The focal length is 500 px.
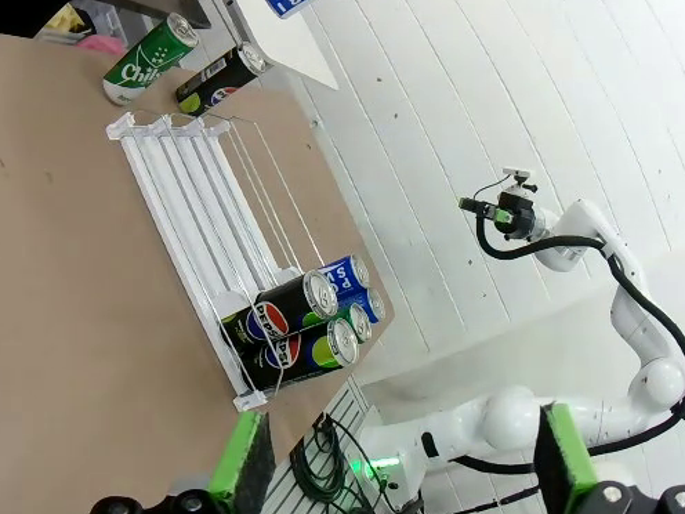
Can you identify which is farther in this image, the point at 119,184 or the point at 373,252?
the point at 373,252

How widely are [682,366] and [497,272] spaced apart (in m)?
1.22

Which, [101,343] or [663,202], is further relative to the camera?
[663,202]

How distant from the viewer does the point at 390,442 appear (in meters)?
1.03

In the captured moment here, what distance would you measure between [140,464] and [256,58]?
0.56 m

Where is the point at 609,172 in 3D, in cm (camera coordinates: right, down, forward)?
(108.6, -34.6, 182.1)

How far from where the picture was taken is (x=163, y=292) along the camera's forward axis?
0.54 m

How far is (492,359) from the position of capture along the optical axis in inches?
82.19

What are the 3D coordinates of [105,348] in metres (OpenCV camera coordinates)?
(-0.224, 0.087, 0.433)

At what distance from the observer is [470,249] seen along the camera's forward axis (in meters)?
2.05

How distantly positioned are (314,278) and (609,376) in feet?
6.20

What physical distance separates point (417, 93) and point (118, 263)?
1.77 m

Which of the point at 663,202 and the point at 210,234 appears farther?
the point at 663,202

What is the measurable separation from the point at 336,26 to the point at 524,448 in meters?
1.89

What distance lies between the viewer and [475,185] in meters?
2.01

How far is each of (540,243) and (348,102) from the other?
4.443 feet

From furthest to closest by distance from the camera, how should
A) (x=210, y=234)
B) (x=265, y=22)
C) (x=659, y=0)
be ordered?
1. (x=659, y=0)
2. (x=265, y=22)
3. (x=210, y=234)

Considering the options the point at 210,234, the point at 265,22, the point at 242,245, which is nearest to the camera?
the point at 210,234

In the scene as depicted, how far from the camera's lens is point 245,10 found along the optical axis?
116.5 centimetres

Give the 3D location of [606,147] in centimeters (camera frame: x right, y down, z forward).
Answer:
(107.4, -44.6, 180.8)

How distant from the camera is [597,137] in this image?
5.957 ft

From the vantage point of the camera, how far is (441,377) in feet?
7.12

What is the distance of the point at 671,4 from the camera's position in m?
1.60
